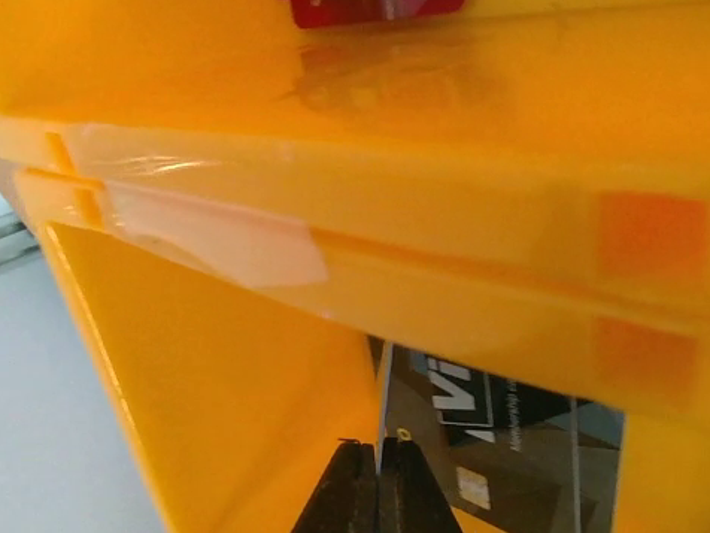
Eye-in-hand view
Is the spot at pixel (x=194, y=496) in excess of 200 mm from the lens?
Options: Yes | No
No

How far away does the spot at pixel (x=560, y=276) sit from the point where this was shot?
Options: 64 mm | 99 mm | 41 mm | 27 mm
41 mm

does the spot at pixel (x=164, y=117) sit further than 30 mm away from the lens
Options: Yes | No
Yes

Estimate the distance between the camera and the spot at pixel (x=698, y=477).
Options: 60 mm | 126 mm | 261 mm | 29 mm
126 mm

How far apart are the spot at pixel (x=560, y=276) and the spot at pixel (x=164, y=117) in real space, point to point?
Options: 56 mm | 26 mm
56 mm

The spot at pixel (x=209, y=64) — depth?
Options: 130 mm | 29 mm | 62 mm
130 mm

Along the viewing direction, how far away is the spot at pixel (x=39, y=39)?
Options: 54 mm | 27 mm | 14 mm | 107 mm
107 mm

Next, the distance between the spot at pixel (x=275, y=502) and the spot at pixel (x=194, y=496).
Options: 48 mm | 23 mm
23 mm

